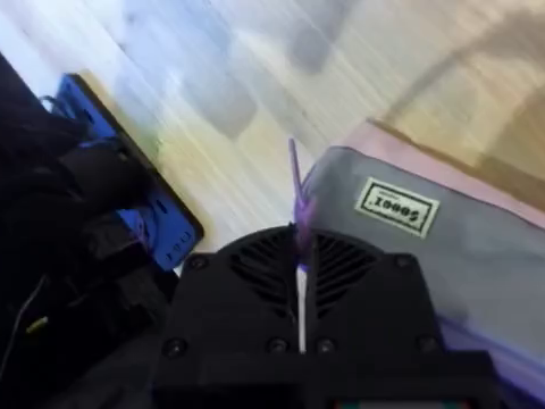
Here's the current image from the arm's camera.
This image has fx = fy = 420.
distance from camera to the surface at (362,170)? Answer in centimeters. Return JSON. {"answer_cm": 23.1}
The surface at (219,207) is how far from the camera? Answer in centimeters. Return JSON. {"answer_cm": 35.9}
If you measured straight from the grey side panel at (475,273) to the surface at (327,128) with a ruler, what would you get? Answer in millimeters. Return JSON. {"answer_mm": 132}
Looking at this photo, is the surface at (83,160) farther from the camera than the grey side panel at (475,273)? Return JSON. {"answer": true}
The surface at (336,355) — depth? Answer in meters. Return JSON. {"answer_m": 0.106}
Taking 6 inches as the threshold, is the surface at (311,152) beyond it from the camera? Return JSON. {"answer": true}
